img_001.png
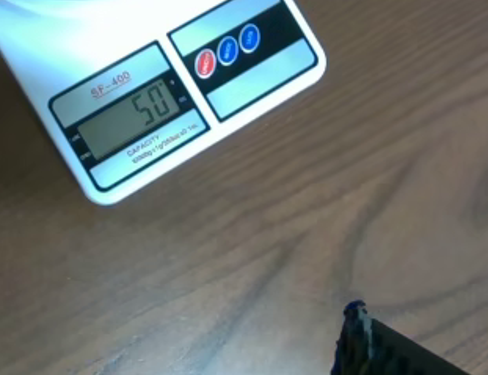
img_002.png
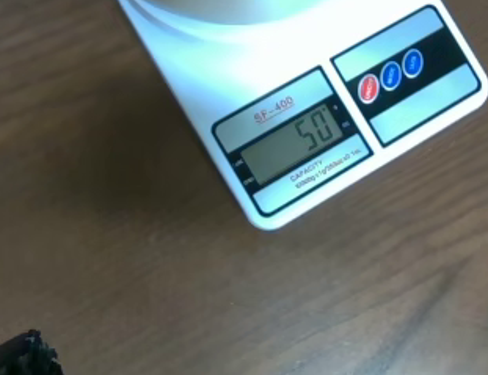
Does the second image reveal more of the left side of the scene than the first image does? yes
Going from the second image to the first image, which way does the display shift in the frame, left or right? left
